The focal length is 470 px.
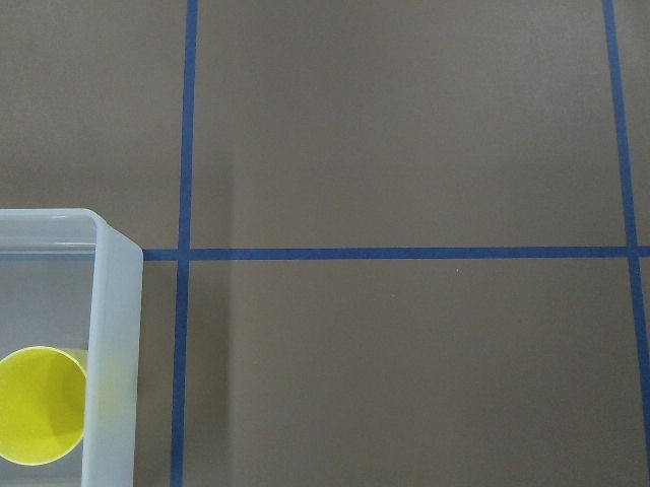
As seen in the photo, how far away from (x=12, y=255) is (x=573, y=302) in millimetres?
492

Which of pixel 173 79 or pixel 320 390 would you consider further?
pixel 173 79

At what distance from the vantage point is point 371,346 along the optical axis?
407mm

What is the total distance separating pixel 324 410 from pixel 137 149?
28.2 centimetres

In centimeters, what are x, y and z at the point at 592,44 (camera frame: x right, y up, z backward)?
(25.7, 19.5, -45.3)

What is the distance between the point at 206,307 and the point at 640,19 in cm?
49.7

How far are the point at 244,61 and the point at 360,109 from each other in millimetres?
116

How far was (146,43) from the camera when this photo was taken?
438mm

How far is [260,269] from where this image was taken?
41.3cm

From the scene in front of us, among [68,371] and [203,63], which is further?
[203,63]

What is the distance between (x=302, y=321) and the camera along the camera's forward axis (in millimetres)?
408

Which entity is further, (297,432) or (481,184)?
(481,184)

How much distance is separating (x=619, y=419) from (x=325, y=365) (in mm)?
257

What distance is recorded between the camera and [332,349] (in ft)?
1.331

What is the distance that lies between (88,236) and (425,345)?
0.958 ft

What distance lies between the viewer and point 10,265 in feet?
1.335

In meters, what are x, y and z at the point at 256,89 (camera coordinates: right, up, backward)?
(-0.064, 0.144, -0.435)

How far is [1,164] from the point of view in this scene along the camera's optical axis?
419 millimetres

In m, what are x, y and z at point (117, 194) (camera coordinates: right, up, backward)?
(-0.184, 0.046, -0.418)

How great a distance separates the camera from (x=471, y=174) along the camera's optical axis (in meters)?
0.431

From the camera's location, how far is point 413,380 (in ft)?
1.326
